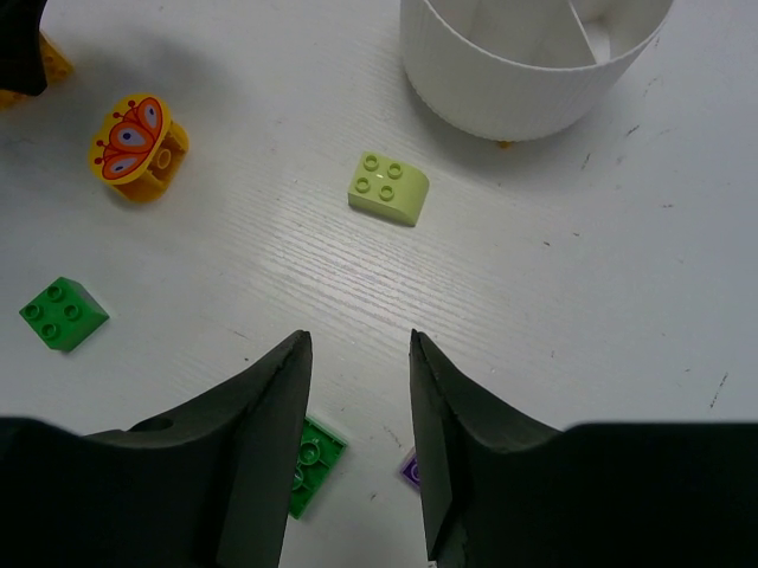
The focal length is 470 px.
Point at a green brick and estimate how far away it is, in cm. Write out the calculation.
Location: (64, 314)
Edges: (43, 291), (84, 338)
Size in pixels = √((84 - 43)² + (338 - 291)²) = 62 px
Real size ≈ 3.6 cm
Depth = focal length · real size / size in pixels = 470 · 3.6 / 62 = 27.3 cm
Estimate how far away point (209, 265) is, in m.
0.300
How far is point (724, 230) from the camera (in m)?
0.317
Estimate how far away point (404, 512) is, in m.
0.273
